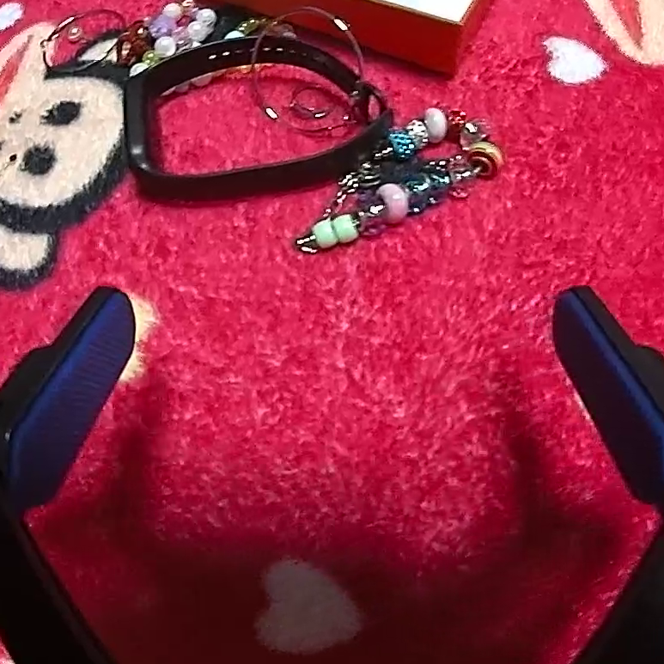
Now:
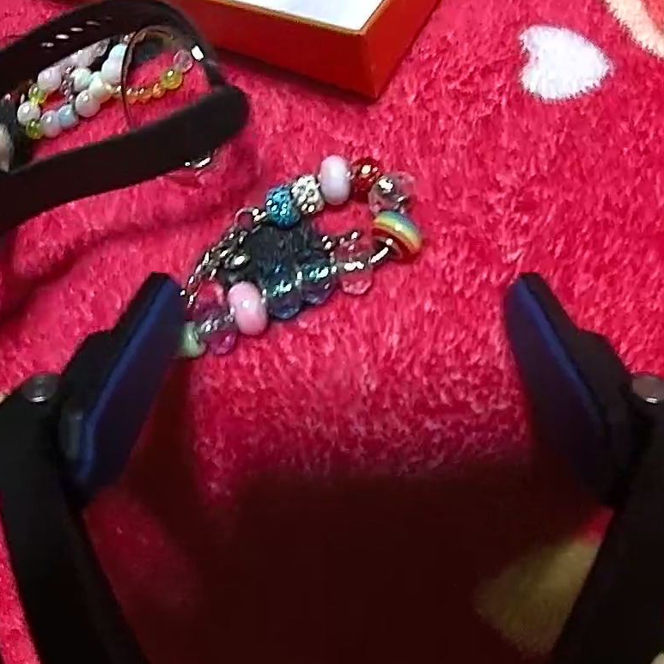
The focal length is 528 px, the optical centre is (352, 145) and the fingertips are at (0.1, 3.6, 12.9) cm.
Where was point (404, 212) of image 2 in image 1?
[489, 143]
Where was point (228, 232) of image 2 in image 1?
[359, 160]
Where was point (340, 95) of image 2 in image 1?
[423, 73]
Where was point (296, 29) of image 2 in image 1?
[408, 17]
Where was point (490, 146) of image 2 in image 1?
[533, 109]
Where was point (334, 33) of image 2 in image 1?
[439, 22]
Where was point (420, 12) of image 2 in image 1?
[478, 19]
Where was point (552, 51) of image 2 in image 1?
[567, 53]
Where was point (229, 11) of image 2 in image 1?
[353, 2]
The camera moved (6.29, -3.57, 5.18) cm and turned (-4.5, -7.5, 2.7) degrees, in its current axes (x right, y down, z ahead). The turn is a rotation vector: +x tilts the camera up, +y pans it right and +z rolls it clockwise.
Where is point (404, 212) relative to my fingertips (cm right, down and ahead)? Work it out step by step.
Same point in image 1: (489, 143)
Lens distortion: small
Corrected for the turn = (489, 143) rotated by (4.5, 7.5, -2.7) degrees = (565, 92)
Shift in x = 565 - 404 = 161 px
Pixels from centre = 565 - 352 = 213 px
Depth = (focal length · move right - pixels from centre · move ahead) / shift = (528 · 6.29 - 213 · 5.18) / 161 = (3321.12 - 1103.34) / 161 = 2217.78 / 161 = 13.8 cm
Right of the camera = (x - centre x) · depth / focal length = (404 - 352) · 13.8 / 528 = 1.4 cm
Down from the camera = (y - centre y) · depth / focal length = (212 - 145) · 13.8 / 528 = 1.8 cm
From the fingertips = (right, down, depth) - fingertips = (1.4, 1.8, 13.8) - (0.1, 3.6, 12.9) = (1.3, -1.8, 0.9) cm
Between the fingers? maybe
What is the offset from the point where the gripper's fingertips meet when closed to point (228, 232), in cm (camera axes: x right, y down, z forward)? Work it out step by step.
Same point in image 1: (359, 160)
Lens distortion: small
Corrected for the turn = (359, 160) rotated by (4.5, 7.5, -2.7) degrees = (428, 116)
Shift in x = 428 - 228 = 200 px
Pixels from centre = 428 - 352 = 76 px
Depth = (focal length · move right - pixels from centre · move ahead) / shift = (528 · 6.29 - 76 · 5.18) / 200 = (3321.12 - 393.68) / 200 = 2927.44 / 200 = 14.6 cm
Right of the camera = (x - centre x) · depth / focal length = (228 - 352) · 14.6 / 528 = -3.4 cm
Down from the camera = (y - centre y) · depth / focal length = (232 - 145) · 14.6 / 528 = 2.4 cm
From the fingertips = (right, down, depth) - fingertips = (-3.4, 2.4, 14.6) - (0.1, 3.6, 12.9) = (-3.5, -1.2, 1.7) cm
Between the fingers? no
